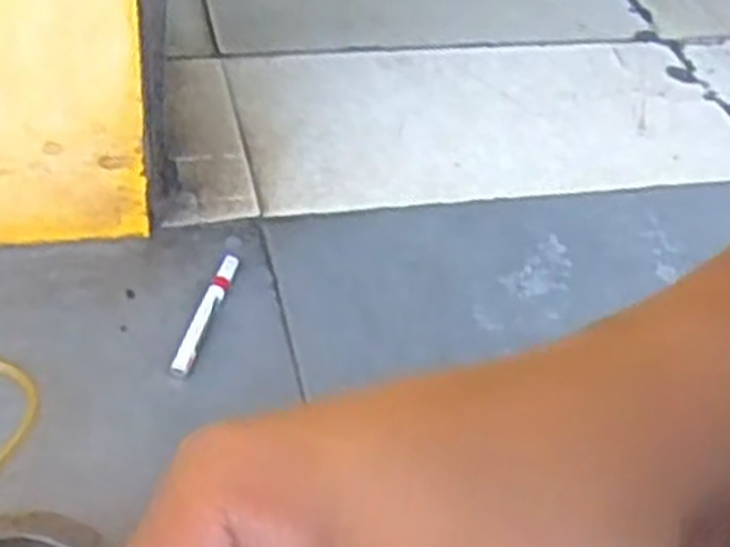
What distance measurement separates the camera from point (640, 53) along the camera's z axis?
1.299m

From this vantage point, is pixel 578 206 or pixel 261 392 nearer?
pixel 261 392

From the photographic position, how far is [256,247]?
980mm

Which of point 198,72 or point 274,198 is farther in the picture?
point 198,72

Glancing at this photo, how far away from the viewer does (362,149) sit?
1.106m

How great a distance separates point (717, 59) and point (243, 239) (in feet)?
2.290

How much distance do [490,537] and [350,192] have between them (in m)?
0.913

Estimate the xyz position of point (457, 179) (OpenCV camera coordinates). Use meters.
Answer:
(0.098, -0.101, 1.087)

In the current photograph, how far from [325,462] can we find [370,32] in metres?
1.180

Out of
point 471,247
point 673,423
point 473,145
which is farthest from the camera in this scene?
point 473,145

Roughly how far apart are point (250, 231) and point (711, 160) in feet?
1.701

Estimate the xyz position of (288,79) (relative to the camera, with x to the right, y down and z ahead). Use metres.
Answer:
(-0.092, -0.233, 1.225)

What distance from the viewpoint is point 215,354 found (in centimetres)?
88.5

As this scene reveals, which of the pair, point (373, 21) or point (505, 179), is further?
point (373, 21)

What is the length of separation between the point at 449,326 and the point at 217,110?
1.298ft

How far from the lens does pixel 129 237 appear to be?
97.3 cm

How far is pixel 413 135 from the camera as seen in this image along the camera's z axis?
1122 mm

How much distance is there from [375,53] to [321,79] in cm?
8.2

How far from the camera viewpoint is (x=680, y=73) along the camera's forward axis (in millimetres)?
1284

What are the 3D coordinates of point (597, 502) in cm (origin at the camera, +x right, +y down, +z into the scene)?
(3.5, 3.4, 15.3)

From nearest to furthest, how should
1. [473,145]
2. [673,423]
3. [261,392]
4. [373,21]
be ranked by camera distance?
[673,423] < [261,392] < [473,145] < [373,21]

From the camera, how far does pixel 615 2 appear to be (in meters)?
1.421

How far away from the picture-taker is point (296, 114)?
1.156 meters
